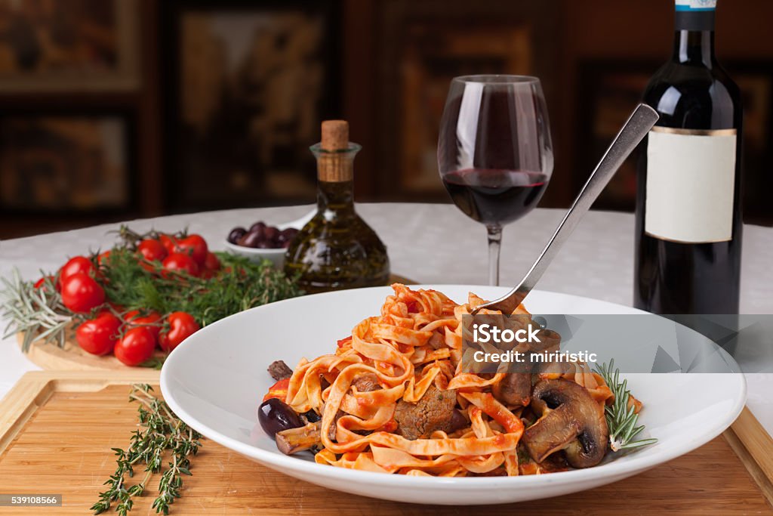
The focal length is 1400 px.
what depth is the pasta with tomato sauce seen at (438, 401) at
Estimated at 71.2 centimetres.
What's the z-distance of the metal fork seen at (581, 204) from the camera?
That's 76.4 centimetres.
The surface at (564, 400) — depth?
71.5 centimetres or so.
From the camera's point of view, how much farther is the surface at (408, 224) than the olive oil bottle seen at (337, 225)?
My estimate is 28.4 centimetres.
Depth to the green herb bunch seen at (195, 289), please.
Estimated at 97.9 centimetres.
